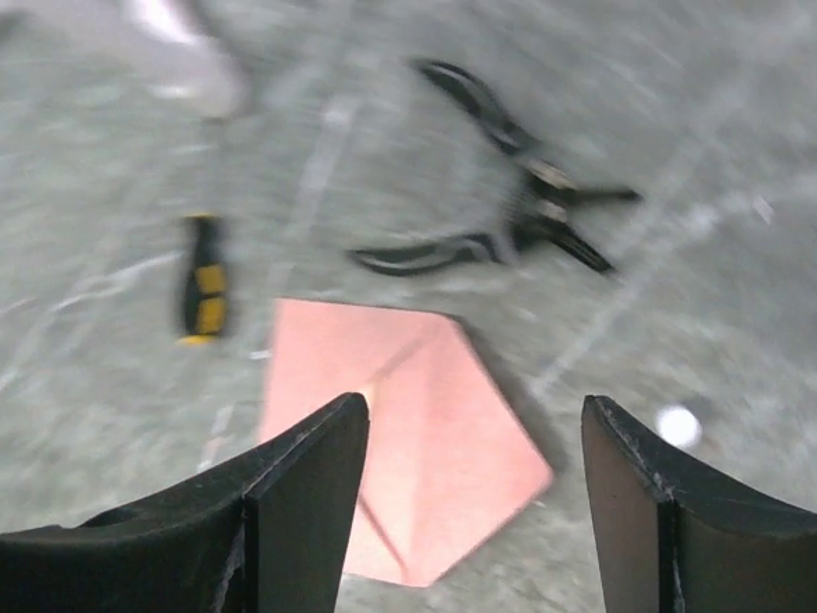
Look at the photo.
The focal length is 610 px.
Input: Sideways distance, fingertips to the screwdriver? Give it in mm. Answer in JSON. Count left as positive.
Output: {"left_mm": 183}
Input: Please say distance from gripper finger tip until the envelope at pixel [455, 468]. Give it in mm. Answer in JSON.
Output: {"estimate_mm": 210}
Input: The screwdriver: how far in front of the fingers, along the direction the hand points? Give it in mm. Answer in JSON.
Output: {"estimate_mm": 195}
